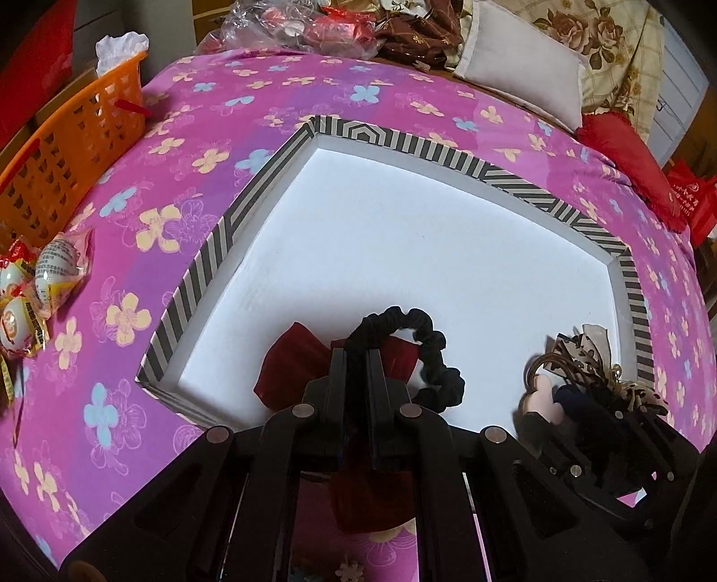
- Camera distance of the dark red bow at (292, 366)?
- 131 mm
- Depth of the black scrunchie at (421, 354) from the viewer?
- 140 mm
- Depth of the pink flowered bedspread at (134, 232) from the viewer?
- 163 mm
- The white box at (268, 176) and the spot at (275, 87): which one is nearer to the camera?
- The white box at (268, 176)
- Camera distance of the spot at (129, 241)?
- 162 mm
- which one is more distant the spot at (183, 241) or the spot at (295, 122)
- The spot at (295, 122)
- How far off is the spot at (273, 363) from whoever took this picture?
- 132 mm
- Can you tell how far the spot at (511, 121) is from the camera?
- 324 mm
